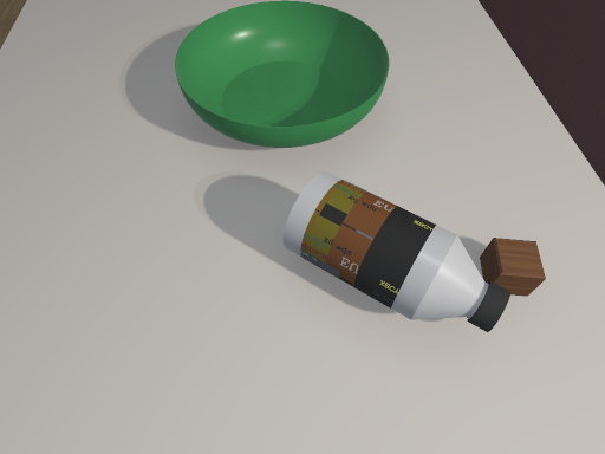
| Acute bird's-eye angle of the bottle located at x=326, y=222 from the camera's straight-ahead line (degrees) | 57 degrees |
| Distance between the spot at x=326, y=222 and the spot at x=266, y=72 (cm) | 25.2 cm |
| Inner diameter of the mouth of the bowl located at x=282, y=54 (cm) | 19.7 cm |
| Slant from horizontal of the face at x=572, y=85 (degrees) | 90 degrees |
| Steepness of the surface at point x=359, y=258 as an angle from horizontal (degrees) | 53 degrees |
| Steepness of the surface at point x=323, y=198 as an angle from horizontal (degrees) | 10 degrees |
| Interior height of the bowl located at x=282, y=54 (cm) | 4.9 cm |
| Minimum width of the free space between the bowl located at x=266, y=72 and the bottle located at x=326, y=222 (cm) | 4.7 cm |
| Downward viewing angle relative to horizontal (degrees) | 55 degrees |
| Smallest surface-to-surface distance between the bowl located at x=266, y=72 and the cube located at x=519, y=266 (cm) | 14.7 cm |
